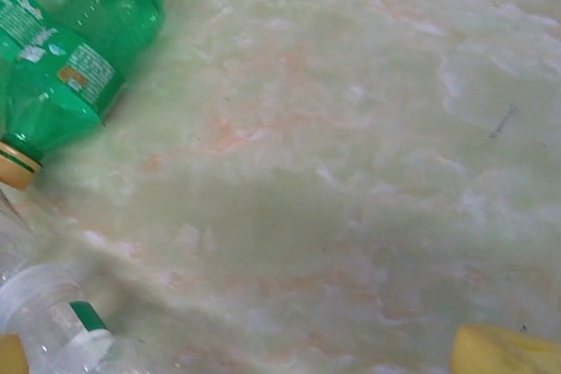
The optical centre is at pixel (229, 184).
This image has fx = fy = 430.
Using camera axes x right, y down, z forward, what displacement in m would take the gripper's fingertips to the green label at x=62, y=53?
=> (-0.099, -0.113, 0.155)
